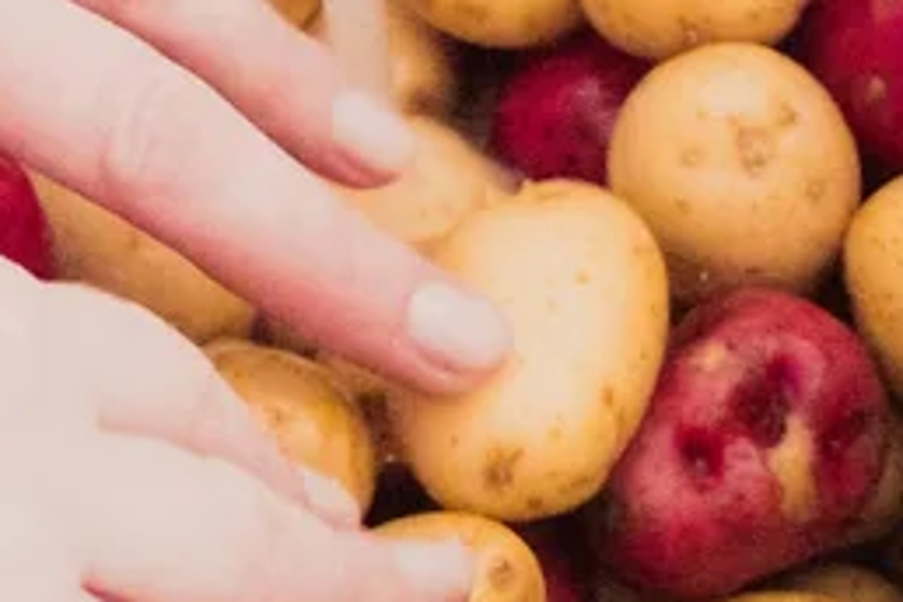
The distance between the lens and the yellow potato at pixel <554, 358> is 41 centimetres.
The 3D distance between the yellow potato at pixel <554, 358> and the red potato at pixel <747, 449> comes to 3 centimetres.
Relative to the camera, the red potato at pixel <747, 449> sits at a depth of 41 centimetres.
Relative to the camera, the surface at <526, 236> sits at a depth of 42 centimetres.
In camera coordinates, the surface at <596, 411> has a depth of 41 centimetres.
